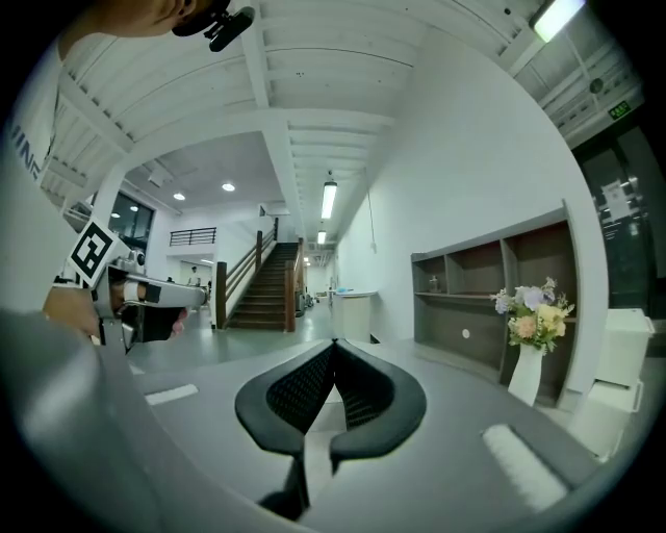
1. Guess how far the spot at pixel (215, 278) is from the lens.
8 ft
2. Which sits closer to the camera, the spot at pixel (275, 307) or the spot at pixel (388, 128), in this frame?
the spot at pixel (388, 128)
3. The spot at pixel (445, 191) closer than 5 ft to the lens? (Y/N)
Y
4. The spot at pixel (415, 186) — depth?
3 ft
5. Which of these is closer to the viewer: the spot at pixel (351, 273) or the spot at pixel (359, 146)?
the spot at pixel (359, 146)
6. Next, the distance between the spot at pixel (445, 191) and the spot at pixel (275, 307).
11 ft
